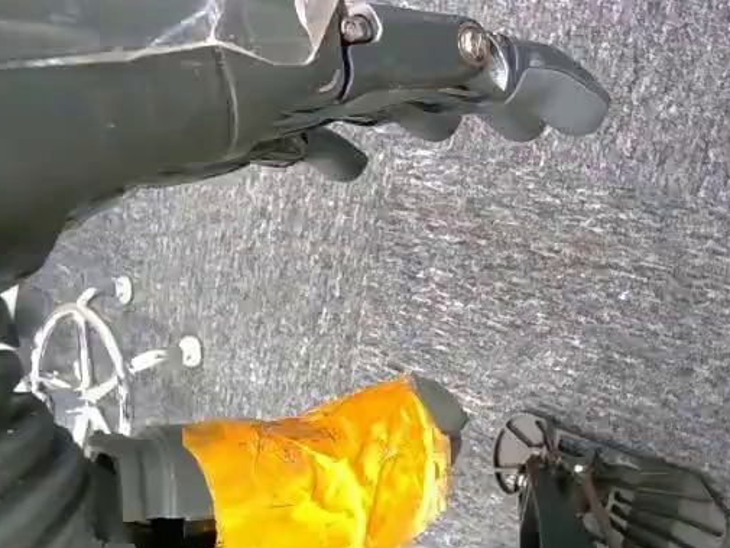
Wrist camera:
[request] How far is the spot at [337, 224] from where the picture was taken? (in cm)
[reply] 67.9
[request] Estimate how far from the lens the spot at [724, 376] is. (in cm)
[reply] 44.5
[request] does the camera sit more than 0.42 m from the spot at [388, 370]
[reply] yes
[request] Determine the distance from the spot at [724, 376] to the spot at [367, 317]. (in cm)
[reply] 34.3
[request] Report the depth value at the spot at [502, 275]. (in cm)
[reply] 56.1
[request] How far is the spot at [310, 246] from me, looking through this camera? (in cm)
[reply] 70.3
